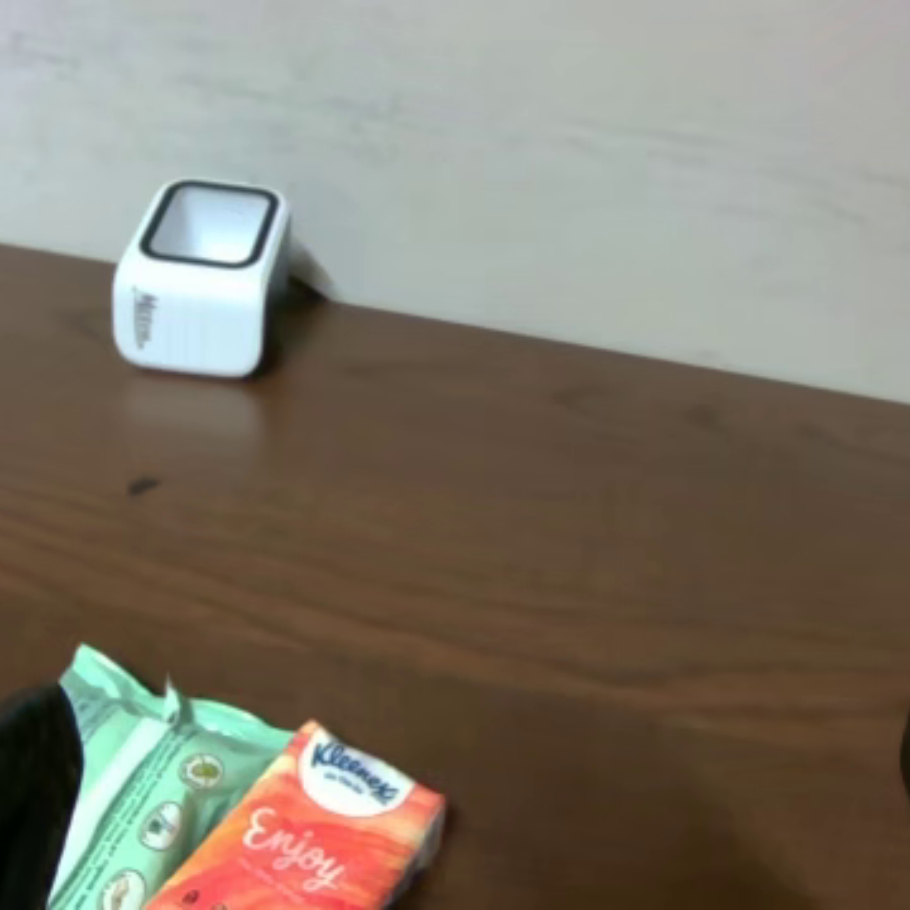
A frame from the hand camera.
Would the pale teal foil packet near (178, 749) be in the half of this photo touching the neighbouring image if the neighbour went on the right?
no
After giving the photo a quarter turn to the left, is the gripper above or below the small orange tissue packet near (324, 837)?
above
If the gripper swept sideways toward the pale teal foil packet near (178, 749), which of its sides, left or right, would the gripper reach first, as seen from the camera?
right
